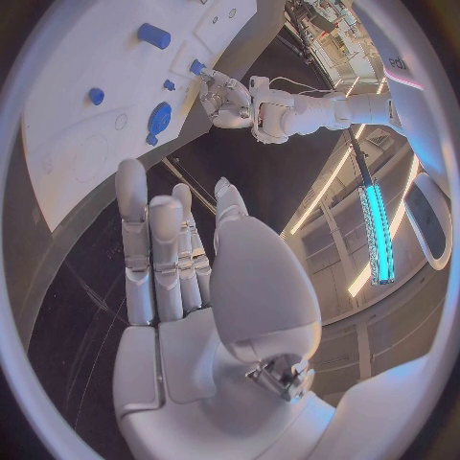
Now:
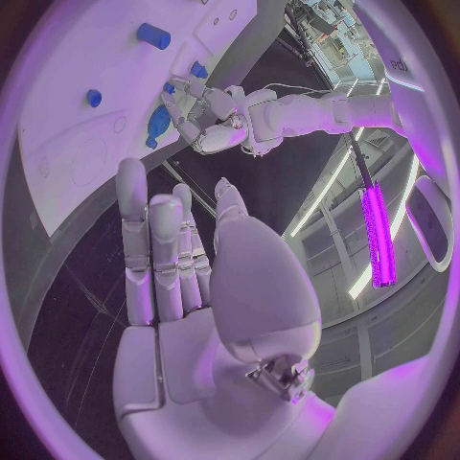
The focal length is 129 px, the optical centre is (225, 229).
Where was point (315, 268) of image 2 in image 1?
[315, 266]
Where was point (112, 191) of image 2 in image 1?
[113, 188]
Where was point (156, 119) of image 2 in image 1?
[157, 116]
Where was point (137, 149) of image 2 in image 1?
[138, 146]
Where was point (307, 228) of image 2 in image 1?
[306, 226]
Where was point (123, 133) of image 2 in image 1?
[124, 130]
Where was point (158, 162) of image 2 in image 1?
[158, 159]
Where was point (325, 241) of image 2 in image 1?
[325, 238]
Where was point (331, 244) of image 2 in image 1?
[330, 242]
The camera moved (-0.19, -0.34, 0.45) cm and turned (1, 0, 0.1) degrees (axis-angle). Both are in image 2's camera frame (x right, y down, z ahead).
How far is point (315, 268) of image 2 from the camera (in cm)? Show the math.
In image 1: (315, 266)
Lens distortion: too large to triangulate
Depth ≈ 228.6 cm
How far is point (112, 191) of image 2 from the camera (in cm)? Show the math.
In image 1: (113, 188)
Lens distortion: too large to triangulate
Depth ≈ 21.3 cm
